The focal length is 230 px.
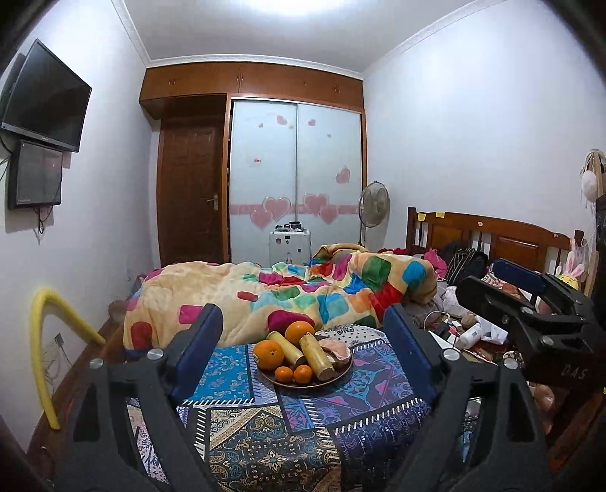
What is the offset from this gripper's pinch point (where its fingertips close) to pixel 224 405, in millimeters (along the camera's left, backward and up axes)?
(134, -177, -239)

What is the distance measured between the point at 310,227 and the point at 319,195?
351 mm

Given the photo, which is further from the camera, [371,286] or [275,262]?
[275,262]

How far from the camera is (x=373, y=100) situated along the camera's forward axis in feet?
7.086

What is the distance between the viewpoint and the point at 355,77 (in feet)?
7.321

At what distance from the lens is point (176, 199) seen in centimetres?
251.6

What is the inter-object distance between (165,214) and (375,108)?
2.753m

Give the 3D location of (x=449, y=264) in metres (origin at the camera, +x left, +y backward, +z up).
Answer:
(-0.873, -1.197, -0.125)

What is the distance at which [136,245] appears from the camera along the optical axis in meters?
2.014

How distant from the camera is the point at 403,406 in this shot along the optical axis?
0.292m

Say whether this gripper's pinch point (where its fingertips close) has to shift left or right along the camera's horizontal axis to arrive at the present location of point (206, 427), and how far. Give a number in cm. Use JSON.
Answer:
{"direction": "left", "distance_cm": 14.9}

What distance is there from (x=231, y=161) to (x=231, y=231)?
2.292ft

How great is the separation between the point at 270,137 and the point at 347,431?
2.388 meters

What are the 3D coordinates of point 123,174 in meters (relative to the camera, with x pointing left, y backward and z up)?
(1.693, -1.628, 0.651)

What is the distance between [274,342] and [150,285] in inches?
26.09

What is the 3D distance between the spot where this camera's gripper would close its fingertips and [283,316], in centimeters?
59.9

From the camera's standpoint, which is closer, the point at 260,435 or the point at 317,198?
the point at 260,435

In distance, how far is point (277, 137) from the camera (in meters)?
2.198

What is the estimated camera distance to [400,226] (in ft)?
6.599

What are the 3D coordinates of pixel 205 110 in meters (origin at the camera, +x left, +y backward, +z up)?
(1.176, -2.259, 1.585)

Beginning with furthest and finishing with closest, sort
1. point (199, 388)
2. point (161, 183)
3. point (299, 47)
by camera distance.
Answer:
point (161, 183)
point (299, 47)
point (199, 388)

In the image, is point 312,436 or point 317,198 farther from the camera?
point 317,198

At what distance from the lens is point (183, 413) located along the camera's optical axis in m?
0.268

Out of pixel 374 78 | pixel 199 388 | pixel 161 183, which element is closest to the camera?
pixel 199 388

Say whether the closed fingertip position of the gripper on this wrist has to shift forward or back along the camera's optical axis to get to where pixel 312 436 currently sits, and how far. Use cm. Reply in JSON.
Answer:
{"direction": "forward", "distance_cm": 11.8}

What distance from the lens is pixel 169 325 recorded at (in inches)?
25.96

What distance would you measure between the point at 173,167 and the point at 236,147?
100.1 centimetres
